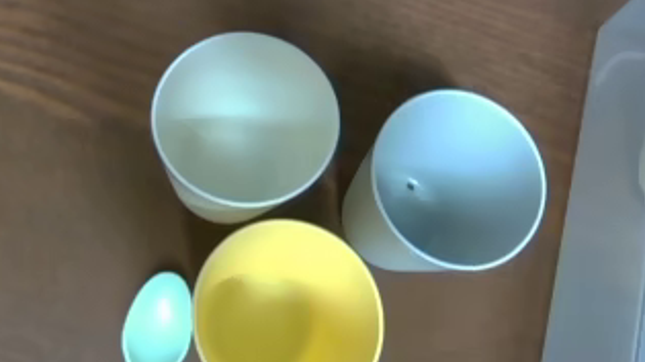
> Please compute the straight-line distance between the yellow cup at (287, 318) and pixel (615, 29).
About 247 mm.
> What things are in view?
Two pale cups, a yellow cup, a mint-green rounded object and part of a grey plastic object are on a brown wood-grain surface.
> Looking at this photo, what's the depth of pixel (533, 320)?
About 374 mm.
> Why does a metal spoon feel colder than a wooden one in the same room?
Metal conducts heat away from your hand faster than wood does.
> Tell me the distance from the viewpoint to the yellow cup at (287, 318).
About 334 mm.
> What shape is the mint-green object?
It looks rounded and oval, like an egg.
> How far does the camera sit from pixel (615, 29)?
About 408 mm.
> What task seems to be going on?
Possibly picking up or sorting cups
